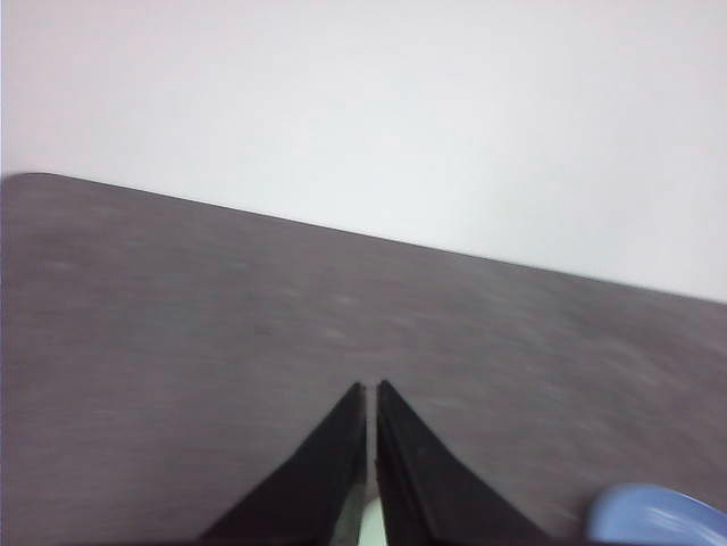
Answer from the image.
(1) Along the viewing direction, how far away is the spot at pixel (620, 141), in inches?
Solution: 31.4 in from the camera.
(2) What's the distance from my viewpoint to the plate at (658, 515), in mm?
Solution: Roughly 457 mm.
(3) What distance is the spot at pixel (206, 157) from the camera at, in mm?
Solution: I'd estimate 704 mm.
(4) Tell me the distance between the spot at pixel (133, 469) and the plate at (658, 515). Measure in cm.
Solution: approx 43.7 cm
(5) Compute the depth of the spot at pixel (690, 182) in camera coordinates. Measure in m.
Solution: 0.856 m or so.
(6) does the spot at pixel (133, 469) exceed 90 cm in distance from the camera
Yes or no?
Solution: no
